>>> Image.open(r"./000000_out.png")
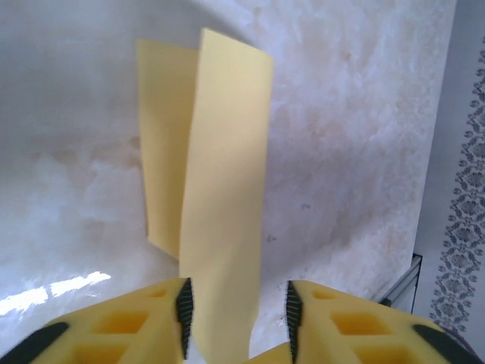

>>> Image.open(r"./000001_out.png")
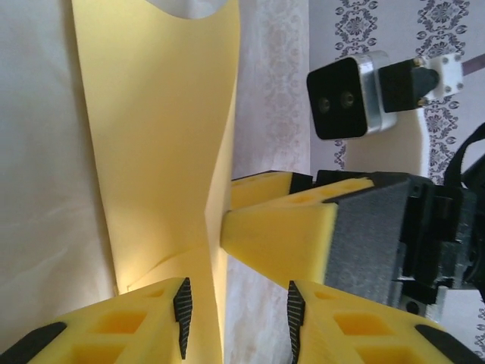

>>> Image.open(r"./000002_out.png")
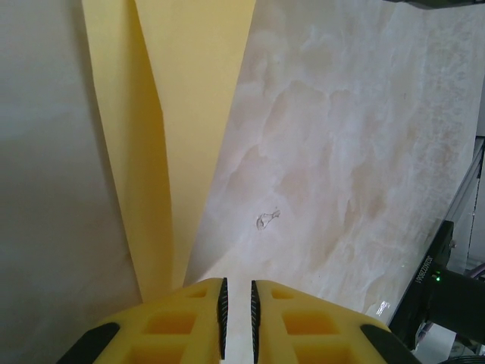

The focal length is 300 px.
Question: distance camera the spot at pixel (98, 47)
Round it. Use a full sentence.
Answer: The scene depth at the spot at pixel (98, 47) is 0.06 metres.

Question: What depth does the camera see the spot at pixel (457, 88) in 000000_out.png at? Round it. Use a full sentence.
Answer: The spot at pixel (457, 88) in 000000_out.png appears at a camera distance of 0.60 metres.

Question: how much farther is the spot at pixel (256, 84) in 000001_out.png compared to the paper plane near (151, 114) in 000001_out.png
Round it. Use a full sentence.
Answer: Along the depth axis, the spot at pixel (256, 84) in 000001_out.png lies beyond the paper plane near (151, 114) in 000001_out.png by 0.13 metres.

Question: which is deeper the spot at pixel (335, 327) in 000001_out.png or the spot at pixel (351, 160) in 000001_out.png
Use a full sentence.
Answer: Between the spot at pixel (335, 327) in 000001_out.png and the spot at pixel (351, 160) in 000001_out.png, the greater distance from the camera belongs to the spot at pixel (351, 160) in 000001_out.png.

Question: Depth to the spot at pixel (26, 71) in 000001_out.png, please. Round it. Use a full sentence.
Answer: As far as I can tell, the spot at pixel (26, 71) in 000001_out.png is 0.08 metres from the camera.

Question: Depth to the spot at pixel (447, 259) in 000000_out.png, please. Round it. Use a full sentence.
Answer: Seen from the camera, the spot at pixel (447, 259) in 000000_out.png lies at a depth of 0.65 metres.

